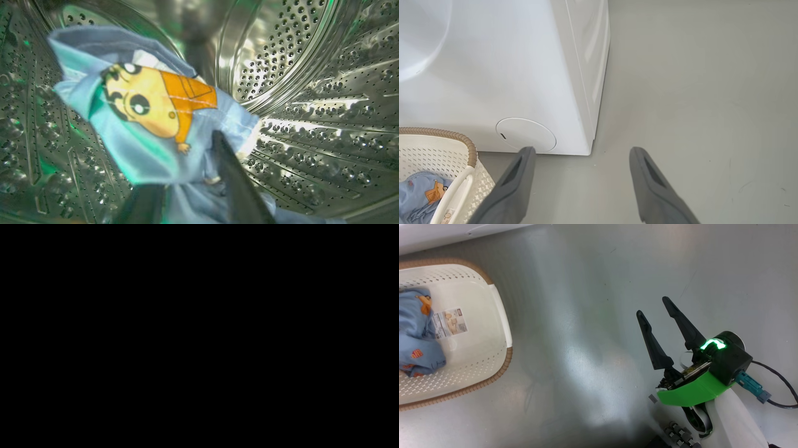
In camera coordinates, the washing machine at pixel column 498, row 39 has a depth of 25 cm.
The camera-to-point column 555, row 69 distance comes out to 27 cm.
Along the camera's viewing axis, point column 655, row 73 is 58 cm out.
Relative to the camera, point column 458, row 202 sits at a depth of 28 cm.
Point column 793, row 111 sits 46 cm from the camera.
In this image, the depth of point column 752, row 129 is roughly 45 cm.
